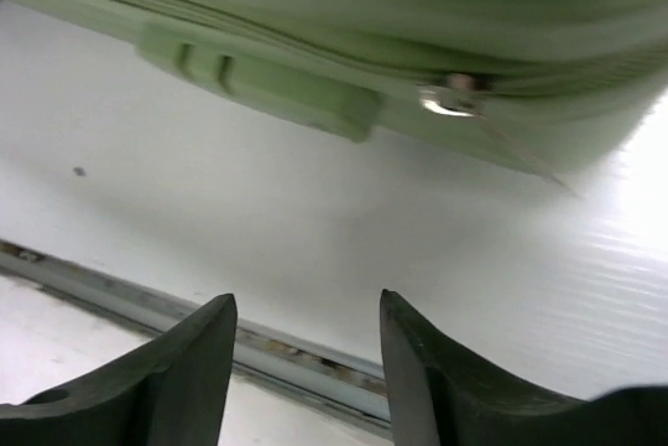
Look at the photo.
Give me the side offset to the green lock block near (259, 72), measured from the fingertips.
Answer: 0.013 m to the left
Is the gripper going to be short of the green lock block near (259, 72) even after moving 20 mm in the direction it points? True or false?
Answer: True
